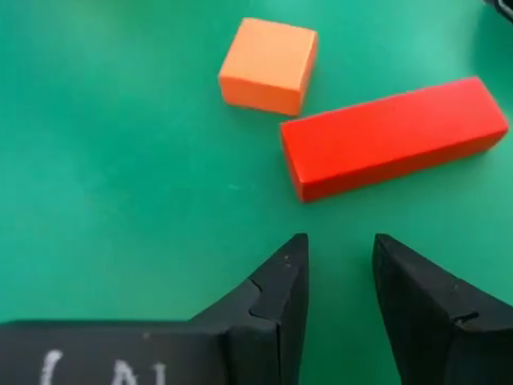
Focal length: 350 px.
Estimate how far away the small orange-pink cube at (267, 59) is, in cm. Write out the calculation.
Actual size ~ 3.4 cm
Opposite edges: (258, 108), (275, 23)
Size in the image = sqrt((275 - 258)**2 + (108 - 23)**2) = 87 px
Distance = focal length * actual size / size in the image = 350 * 3.4 / 87 = 13.7 cm
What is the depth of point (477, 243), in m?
0.118
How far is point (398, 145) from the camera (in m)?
0.117
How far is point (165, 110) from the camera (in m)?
0.131
